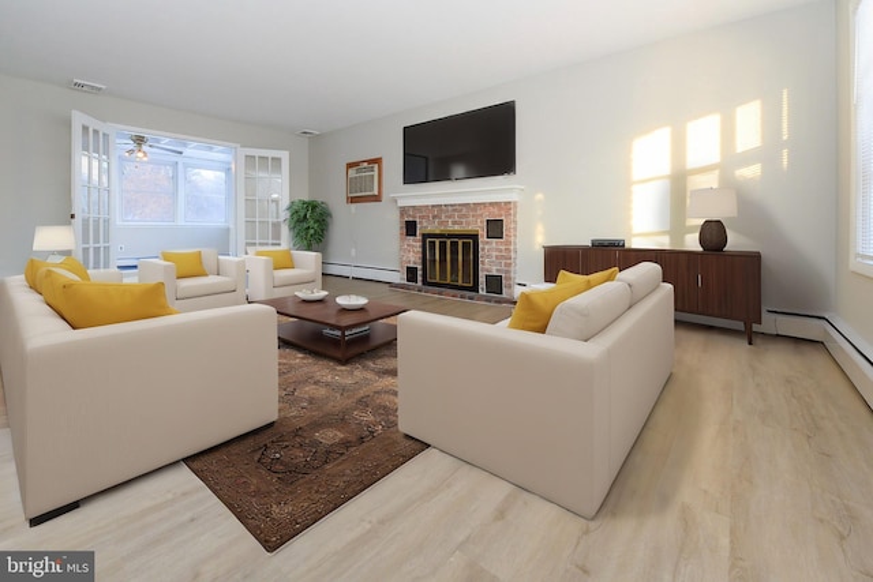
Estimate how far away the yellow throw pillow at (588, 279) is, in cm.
203.1
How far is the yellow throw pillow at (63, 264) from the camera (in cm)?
223.5
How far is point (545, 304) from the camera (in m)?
1.56
